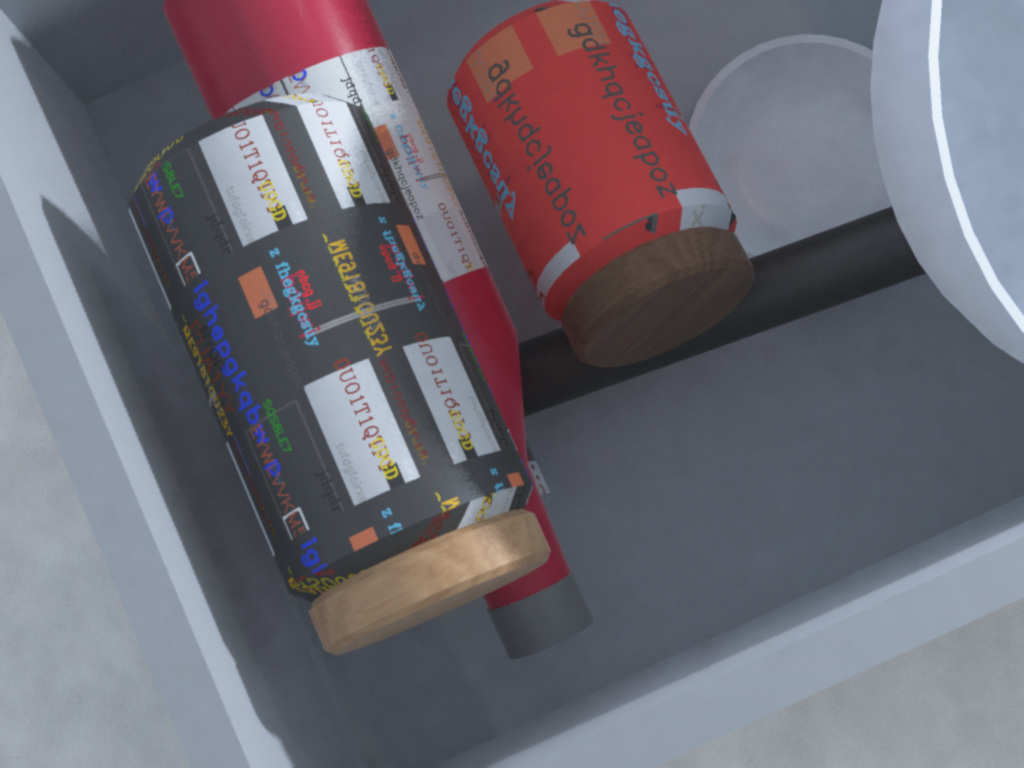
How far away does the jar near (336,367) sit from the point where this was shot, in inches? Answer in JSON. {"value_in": 18.0}
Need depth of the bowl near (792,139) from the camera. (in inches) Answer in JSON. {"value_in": 25.8}
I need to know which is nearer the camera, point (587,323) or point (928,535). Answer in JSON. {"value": "point (587,323)"}
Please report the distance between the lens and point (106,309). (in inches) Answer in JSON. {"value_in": 20.0}
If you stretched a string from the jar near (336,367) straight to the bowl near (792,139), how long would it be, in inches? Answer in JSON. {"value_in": 10.3}
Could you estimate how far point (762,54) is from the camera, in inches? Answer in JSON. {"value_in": 25.4}
